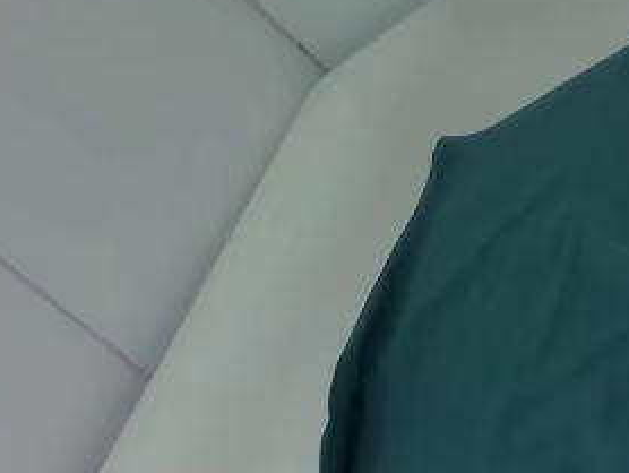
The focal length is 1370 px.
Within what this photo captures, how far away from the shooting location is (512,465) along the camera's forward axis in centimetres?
60.8

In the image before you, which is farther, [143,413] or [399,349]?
[143,413]

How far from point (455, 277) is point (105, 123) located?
0.50 m

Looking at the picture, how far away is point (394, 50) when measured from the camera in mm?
1208

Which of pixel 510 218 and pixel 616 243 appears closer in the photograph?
pixel 616 243

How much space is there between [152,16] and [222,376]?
1.332ft

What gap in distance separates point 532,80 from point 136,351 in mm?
435

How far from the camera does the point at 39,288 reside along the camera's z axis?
1.11m

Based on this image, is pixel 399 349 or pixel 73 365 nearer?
pixel 399 349

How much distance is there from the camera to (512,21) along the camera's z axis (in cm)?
101.5

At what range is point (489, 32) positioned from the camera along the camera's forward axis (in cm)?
103.8

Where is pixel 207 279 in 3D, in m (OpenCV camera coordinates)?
(-0.095, 0.038, 1.206)

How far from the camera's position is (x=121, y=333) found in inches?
45.18

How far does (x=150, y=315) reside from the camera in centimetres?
116.9

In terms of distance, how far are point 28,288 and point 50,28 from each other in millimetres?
236

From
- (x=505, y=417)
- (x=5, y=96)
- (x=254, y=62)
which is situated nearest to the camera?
(x=505, y=417)

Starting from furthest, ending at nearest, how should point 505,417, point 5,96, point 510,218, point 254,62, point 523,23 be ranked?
point 254,62
point 5,96
point 523,23
point 510,218
point 505,417

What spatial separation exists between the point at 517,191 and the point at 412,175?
0.17m

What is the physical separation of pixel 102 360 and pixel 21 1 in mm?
317

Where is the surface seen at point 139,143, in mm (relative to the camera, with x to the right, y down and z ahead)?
(-155, -82, 1208)

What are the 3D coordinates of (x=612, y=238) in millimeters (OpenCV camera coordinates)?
(145, 1, 670)

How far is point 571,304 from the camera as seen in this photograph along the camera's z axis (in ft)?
2.17

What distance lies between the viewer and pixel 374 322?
83.0cm
